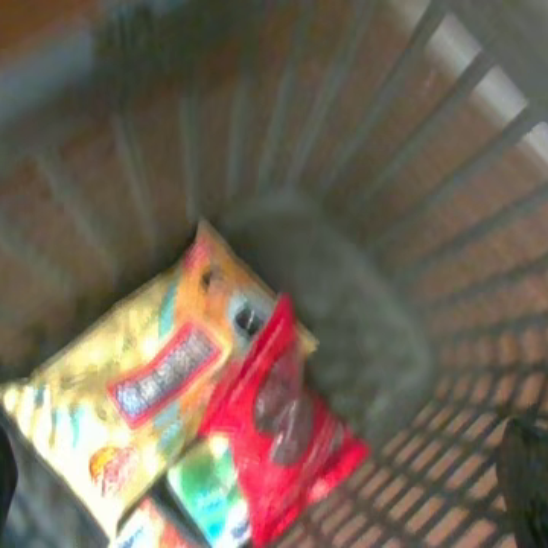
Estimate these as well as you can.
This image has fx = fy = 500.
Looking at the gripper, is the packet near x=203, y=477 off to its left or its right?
Left
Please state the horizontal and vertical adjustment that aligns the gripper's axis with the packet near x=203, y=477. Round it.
Left 4 cm; down 22 cm
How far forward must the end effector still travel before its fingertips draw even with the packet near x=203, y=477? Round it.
Roughly 19 cm
